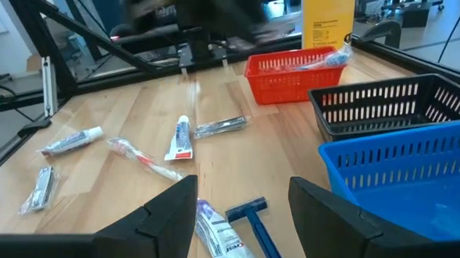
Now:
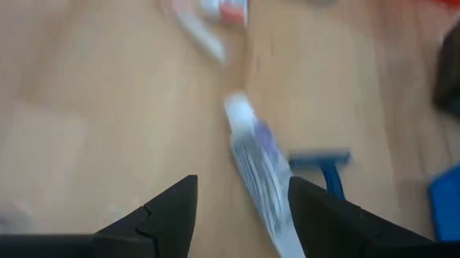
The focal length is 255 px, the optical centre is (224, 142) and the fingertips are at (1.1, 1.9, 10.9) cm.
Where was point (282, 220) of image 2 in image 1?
[221, 248]
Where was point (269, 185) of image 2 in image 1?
[209, 231]
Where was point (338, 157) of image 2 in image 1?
[259, 205]
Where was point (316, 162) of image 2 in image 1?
[244, 212]
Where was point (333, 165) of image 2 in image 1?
[254, 212]
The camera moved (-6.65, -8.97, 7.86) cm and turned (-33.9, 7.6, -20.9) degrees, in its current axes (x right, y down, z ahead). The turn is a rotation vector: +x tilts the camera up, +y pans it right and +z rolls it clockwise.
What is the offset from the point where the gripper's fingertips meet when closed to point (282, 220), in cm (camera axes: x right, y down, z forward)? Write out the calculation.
Match in image 1: (221, 248)
Lens distortion: small
With the camera's turn undone = (221, 248) rotated by (33.9, -7.6, 20.9) degrees = (179, 80)
Disparity in y = 80 − 220 = -140 px
Pixels from centre = 80 − 142 = -62 px
Depth = (focal length × move down − pixels from centre × move ahead) ÷ disparity = (255 × (-8.97) − (-62) × 7.86) ÷ (-140) = (-2287.35 − (-487.32)) ÷ (-140) = -1800.03 ÷ (-140) = 12.9 cm
Right of the camera = (x − centre x) × depth ÷ focal length = (282 − 224) × 12.9 ÷ 255 = 2.9 cm
Down from the camera = (y − centre y) × depth ÷ focal length = (220 − 142) × 12.9 ÷ 255 = 3.9 cm
Offset = (right, down, depth) − fingertips = (2.9, 3.9, 12.9) − (1.1, 1.9, 10.9) = (1.8, 2.0, 2.0) cm
Between the fingers? no
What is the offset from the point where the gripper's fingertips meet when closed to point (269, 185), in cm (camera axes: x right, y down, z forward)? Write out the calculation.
Match in image 1: (209, 231)
Lens distortion: small
With the camera's turn undone = (209, 231) rotated by (33.9, -7.6, 20.9) degrees = (172, 61)
Disparity in y = 61 − 185 = -124 px
Pixels from centre = 61 − 142 = -81 px
Depth = (focal length × move down − pixels from centre × move ahead) ÷ disparity = (255 × (-8.97) − (-81) × 7.86) ÷ (-124) = (-2287.35 − (-636.66)) ÷ (-124) = -1650.69 ÷ (-124) = 13.3 cm
Right of the camera = (x − centre x) × depth ÷ focal length = (269 − 224) × 13.3 ÷ 255 = 2.3 cm
Down from the camera = (y − centre y) × depth ÷ focal length = (185 − 142) × 13.3 ÷ 255 = 2.2 cm
Offset = (right, down, depth) − fingertips = (2.3, 2.2, 13.3) − (1.1, 1.9, 10.9) = (1.2, 0.3, 2.4) cm
Between the fingers? no
